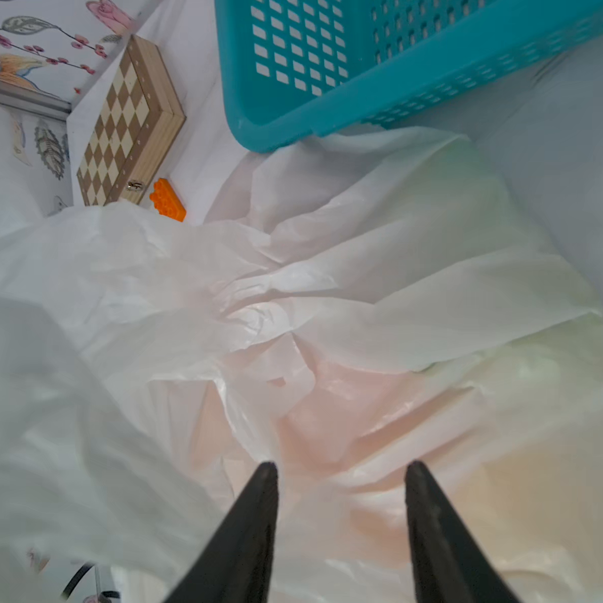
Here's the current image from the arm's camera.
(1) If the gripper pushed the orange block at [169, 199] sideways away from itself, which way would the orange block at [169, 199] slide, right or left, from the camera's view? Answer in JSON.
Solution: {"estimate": "left"}
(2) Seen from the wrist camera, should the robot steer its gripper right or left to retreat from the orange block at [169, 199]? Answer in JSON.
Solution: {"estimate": "right"}
